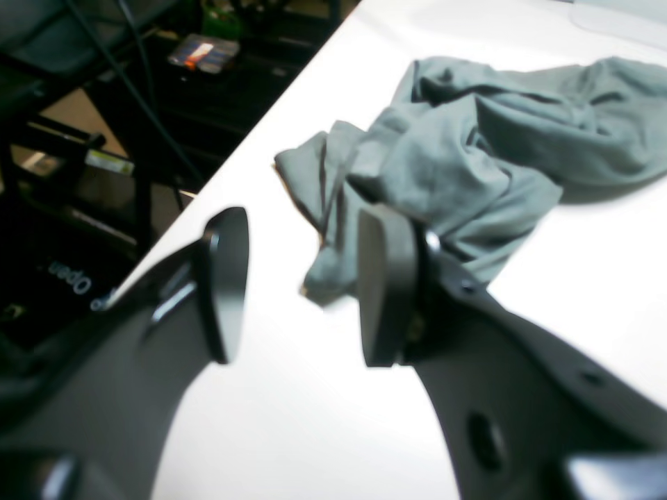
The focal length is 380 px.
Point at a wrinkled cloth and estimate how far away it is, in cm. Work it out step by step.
Position in the image: (487, 137)
Edges: (472, 61), (499, 272)
Span in the image = √((499 − 472)² + (272 − 61)²) = 213 px
Real span ≈ 17.0 cm
Distance = focal length × real span / span in the image = 380 × 17.0 / 213 = 30.3 cm
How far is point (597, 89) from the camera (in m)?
0.363
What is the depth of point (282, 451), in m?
0.247
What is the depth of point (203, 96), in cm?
92.6
